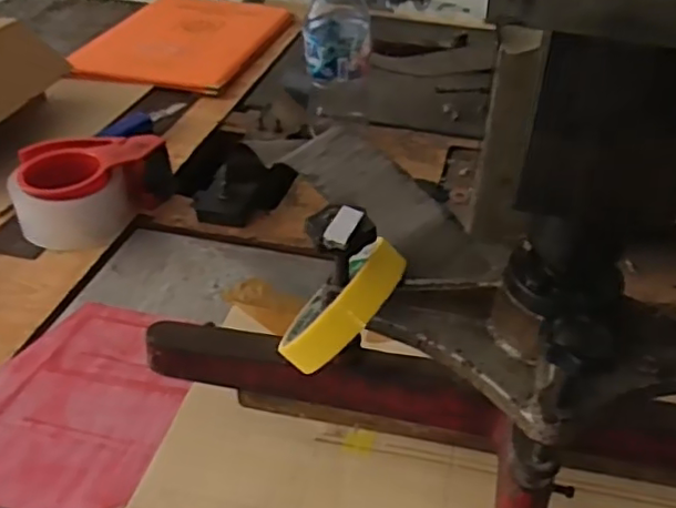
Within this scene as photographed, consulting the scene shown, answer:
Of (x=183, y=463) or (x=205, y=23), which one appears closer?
(x=183, y=463)

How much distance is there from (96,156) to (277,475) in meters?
0.382

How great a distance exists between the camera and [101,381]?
1.694ft

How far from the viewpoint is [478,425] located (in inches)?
16.18

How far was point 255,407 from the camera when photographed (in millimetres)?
464

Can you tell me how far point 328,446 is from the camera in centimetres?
46.8

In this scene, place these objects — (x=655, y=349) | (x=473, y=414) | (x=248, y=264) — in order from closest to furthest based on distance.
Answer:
(x=655, y=349), (x=473, y=414), (x=248, y=264)

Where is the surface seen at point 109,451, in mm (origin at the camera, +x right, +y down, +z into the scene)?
(-157, 137, 464)

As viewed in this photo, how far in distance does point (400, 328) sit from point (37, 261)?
1.384 feet

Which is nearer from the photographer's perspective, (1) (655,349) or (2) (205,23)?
(1) (655,349)

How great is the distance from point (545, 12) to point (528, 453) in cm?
21.3

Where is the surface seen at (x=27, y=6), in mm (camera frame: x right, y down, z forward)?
(-586, -467, 1324)

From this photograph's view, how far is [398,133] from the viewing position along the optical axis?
2.840ft

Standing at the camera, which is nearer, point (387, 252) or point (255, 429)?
point (387, 252)

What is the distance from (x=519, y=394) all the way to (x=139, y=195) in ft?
1.584

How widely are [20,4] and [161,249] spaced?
3.011 ft

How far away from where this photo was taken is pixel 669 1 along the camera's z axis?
0.747 ft

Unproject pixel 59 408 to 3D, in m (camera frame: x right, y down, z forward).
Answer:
(-0.202, 0.113, 0.495)

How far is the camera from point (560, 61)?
26.0cm

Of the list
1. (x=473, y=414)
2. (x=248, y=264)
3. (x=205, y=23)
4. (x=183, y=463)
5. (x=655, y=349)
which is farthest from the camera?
(x=205, y=23)

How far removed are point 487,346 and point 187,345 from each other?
7.74 inches

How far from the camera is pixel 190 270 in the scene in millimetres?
632

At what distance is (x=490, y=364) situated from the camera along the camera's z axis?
34.6 cm
